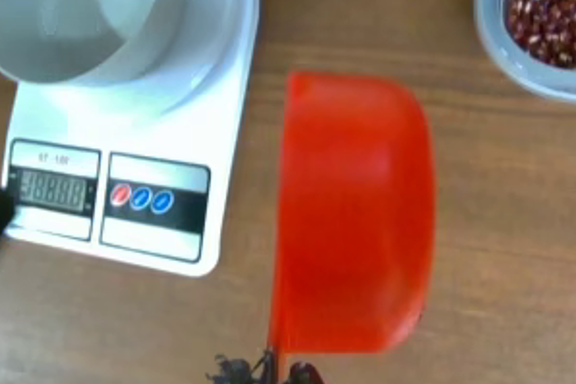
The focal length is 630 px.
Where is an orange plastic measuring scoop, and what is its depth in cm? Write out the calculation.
Pixel: (354, 242)
Opposite edges: (346, 352), (365, 77)
Apparent size = √((365 - 346)² + (352 - 77)²) = 276 px
Actual size ≈ 4.5 cm
Distance = focal length · actual size / apparent size = 630 · 4.5 / 276 = 10.3 cm
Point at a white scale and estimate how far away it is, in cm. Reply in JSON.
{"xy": [118, 151], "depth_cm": 37.2}
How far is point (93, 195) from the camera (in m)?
0.38
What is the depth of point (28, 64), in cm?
34.1
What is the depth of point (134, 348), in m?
0.37
